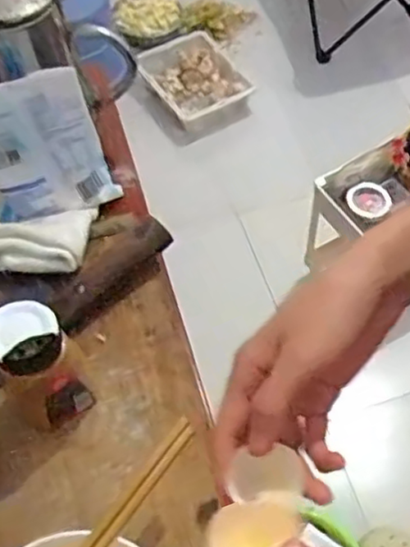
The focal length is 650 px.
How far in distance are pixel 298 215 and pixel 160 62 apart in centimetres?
56.7

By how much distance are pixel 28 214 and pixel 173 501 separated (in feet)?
0.970

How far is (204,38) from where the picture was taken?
1982mm

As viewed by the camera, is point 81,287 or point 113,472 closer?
point 113,472

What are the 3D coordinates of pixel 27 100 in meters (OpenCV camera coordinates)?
(-0.143, -0.138, 0.570)

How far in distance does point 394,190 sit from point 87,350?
98.2 centimetres

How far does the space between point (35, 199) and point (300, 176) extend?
4.935 ft

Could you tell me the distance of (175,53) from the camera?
1934 mm

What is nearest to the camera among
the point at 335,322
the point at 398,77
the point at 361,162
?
the point at 335,322

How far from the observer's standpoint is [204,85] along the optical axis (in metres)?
1.875

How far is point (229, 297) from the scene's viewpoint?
193.6cm

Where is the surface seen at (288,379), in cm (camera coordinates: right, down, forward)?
(4.2, 5.3, 31.6)

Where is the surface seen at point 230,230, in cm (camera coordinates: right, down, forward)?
(7.8, -11.9, 192.0)

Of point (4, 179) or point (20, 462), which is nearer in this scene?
point (20, 462)

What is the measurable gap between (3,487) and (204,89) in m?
1.542

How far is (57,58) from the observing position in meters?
0.637

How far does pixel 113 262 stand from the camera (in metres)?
0.570

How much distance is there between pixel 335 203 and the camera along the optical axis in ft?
4.288

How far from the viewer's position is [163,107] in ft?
5.972

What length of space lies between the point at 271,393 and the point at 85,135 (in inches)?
15.21

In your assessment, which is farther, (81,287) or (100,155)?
(100,155)

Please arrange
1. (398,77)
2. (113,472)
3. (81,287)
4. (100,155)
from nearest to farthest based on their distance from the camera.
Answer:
1. (113,472)
2. (81,287)
3. (100,155)
4. (398,77)

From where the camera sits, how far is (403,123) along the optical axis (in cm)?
216.6
